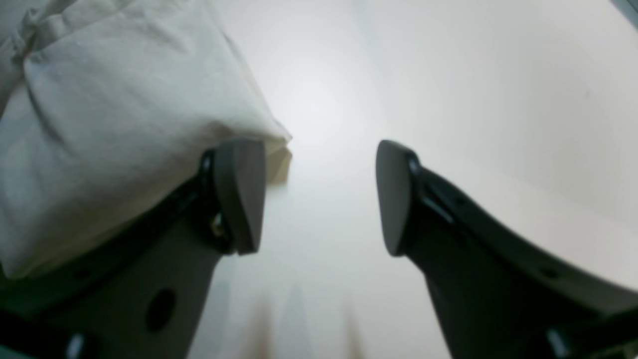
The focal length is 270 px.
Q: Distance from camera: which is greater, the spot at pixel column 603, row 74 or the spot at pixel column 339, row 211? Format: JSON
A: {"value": "spot at pixel column 603, row 74"}
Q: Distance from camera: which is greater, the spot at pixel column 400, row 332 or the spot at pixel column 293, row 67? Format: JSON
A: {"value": "spot at pixel column 293, row 67"}
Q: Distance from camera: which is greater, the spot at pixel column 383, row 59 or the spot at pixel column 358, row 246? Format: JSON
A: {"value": "spot at pixel column 383, row 59"}
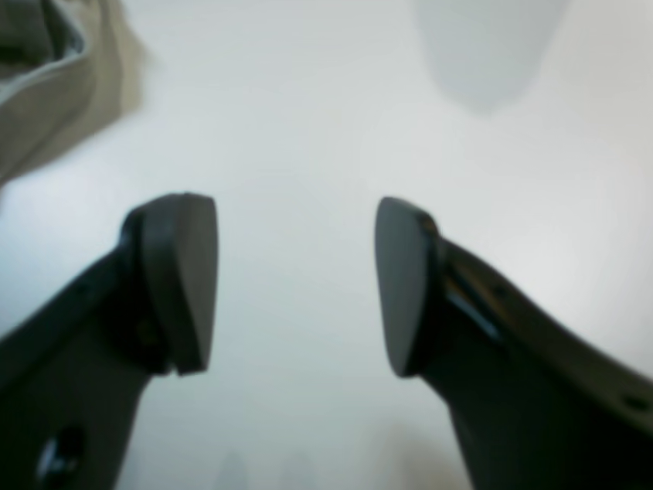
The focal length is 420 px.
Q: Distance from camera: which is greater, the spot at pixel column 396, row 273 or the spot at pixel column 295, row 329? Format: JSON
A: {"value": "spot at pixel column 295, row 329"}
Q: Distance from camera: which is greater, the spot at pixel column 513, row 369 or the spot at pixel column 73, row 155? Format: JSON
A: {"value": "spot at pixel column 73, row 155"}
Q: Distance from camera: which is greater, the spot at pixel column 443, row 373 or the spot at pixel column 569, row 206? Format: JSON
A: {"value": "spot at pixel column 569, row 206"}
